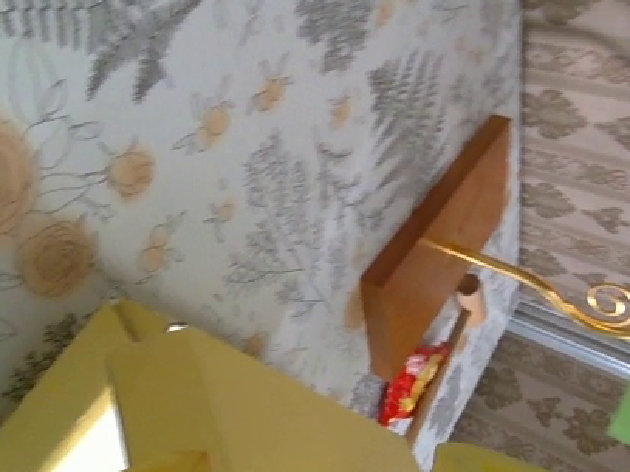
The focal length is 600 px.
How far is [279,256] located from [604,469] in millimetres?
696

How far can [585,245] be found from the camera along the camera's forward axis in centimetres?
72.6

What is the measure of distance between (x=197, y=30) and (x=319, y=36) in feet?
0.257

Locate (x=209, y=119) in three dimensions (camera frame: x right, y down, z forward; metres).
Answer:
(-0.042, -0.046, 0.242)

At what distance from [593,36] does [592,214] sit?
0.242 metres

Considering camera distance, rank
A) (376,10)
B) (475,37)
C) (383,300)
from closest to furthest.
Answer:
(376,10), (383,300), (475,37)

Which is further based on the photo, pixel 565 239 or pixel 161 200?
pixel 565 239

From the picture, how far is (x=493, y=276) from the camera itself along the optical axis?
719mm

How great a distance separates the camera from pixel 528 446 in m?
0.837

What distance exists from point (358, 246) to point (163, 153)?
7.37 inches

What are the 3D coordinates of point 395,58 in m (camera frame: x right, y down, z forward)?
(0.046, -0.102, 0.349)

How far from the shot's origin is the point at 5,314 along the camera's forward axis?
19.4cm

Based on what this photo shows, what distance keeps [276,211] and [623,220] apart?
1.643 ft

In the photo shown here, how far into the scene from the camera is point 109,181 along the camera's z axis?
0.692 feet

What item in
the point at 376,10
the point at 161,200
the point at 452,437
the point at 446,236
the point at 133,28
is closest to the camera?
the point at 133,28

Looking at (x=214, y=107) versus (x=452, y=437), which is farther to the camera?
(x=452, y=437)

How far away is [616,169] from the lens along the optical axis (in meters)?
0.600

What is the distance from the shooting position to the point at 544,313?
90.4cm

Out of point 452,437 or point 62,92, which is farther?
point 452,437

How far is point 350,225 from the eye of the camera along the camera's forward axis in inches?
14.64

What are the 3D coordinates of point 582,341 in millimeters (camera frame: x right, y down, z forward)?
(392, 155, 878)

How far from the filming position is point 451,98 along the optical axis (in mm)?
435

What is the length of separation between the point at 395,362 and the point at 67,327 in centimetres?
30.5
